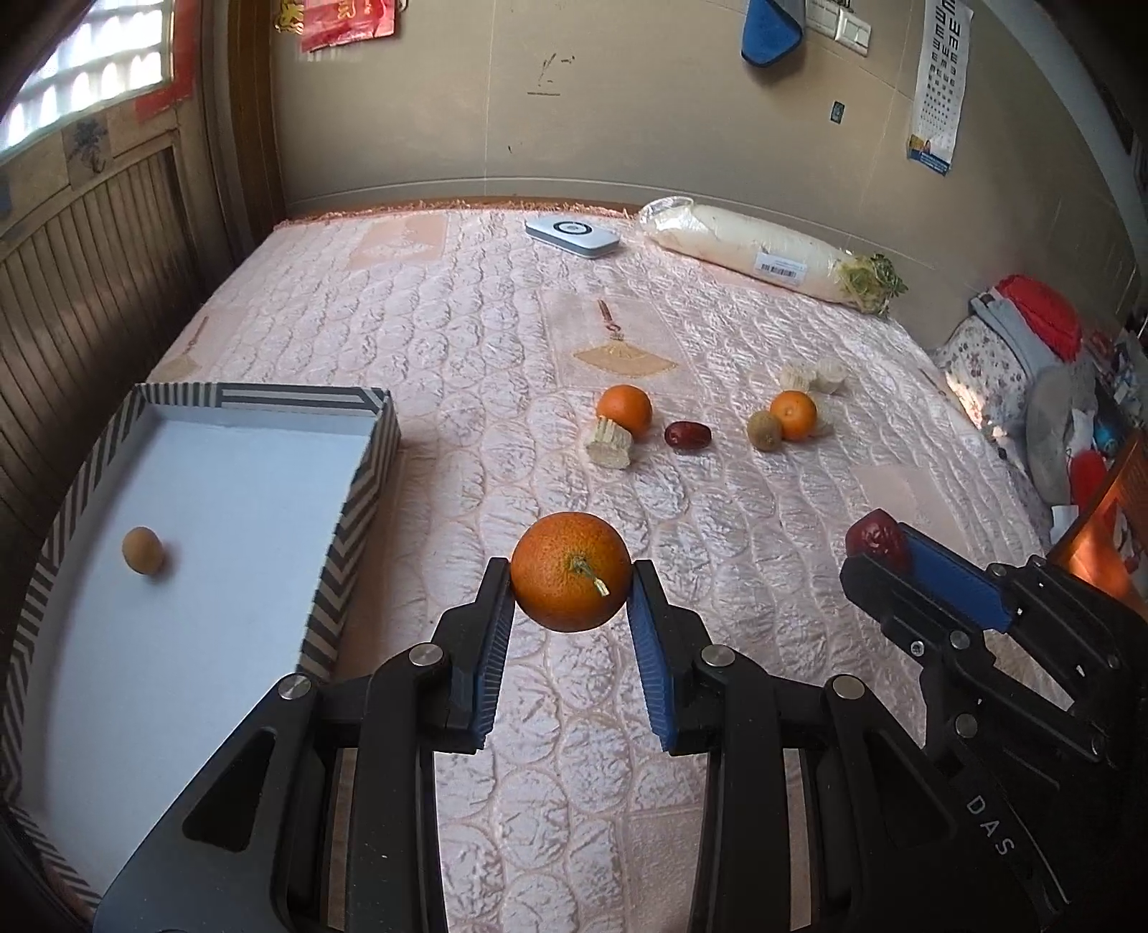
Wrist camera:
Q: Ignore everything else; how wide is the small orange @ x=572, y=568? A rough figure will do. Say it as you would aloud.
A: thirty-one millimetres
